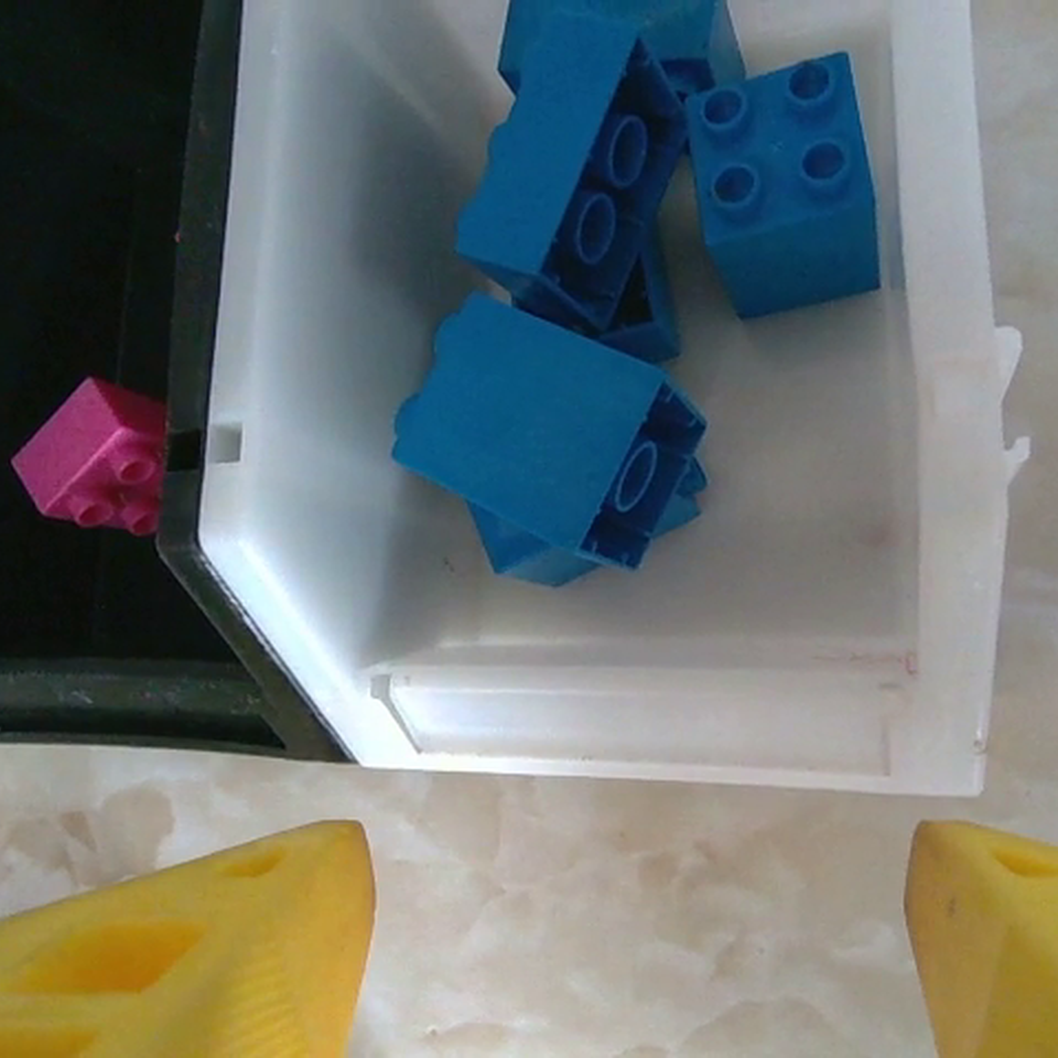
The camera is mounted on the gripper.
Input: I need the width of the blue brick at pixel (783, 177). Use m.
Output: 0.030 m.
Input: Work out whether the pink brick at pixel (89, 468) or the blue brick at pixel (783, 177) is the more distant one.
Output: The pink brick.
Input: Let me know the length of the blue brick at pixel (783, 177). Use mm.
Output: 45 mm.
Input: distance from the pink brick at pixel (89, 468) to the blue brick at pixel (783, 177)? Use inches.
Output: 6.9 in.
